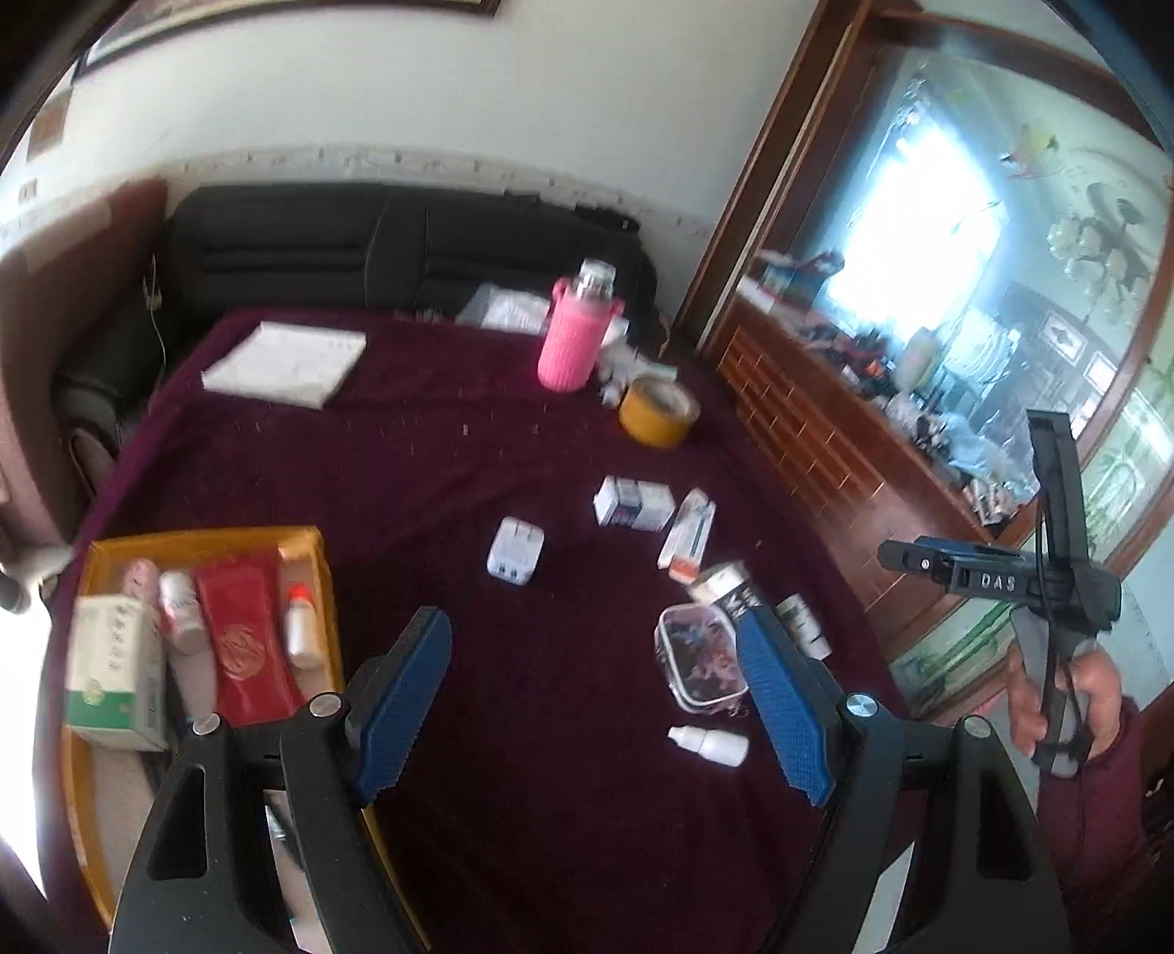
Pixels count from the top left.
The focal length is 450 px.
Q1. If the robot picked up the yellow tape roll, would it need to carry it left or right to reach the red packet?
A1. Left.

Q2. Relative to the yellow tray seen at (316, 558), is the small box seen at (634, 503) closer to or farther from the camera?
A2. Farther.

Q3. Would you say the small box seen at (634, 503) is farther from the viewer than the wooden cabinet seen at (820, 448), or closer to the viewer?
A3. Closer.

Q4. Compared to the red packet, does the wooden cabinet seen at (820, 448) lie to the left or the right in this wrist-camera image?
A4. Right.

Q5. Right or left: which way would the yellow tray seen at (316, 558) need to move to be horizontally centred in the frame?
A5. Right.

